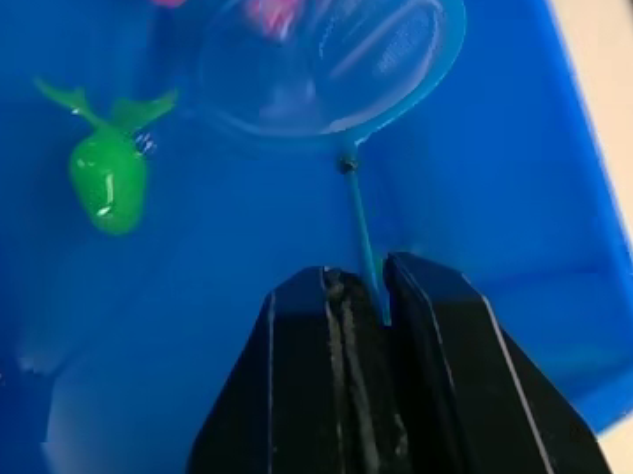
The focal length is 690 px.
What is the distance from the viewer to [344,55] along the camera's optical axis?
0.183 metres

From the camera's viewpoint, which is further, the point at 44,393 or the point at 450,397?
the point at 44,393

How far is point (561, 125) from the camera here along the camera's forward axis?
0.213m

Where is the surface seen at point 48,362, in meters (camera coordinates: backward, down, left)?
(-0.154, 0.028, 0.060)

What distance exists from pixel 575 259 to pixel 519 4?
0.268ft

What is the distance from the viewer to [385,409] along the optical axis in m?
0.065

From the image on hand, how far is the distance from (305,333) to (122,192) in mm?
106

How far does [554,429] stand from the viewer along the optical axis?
6.2cm

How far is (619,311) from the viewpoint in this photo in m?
0.208

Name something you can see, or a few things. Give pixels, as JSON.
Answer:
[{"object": "net", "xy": [334, 44]}]

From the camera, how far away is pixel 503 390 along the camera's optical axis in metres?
0.064

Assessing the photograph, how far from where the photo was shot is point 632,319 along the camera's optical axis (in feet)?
0.675

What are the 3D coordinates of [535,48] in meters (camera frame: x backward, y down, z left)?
(-0.214, -0.059, -0.068)

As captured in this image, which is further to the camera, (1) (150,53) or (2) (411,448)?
(1) (150,53)

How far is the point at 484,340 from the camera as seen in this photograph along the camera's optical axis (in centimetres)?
6.9

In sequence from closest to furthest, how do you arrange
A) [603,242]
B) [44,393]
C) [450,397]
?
[450,397], [44,393], [603,242]

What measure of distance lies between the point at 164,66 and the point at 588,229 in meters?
0.136

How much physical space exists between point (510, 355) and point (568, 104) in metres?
0.164
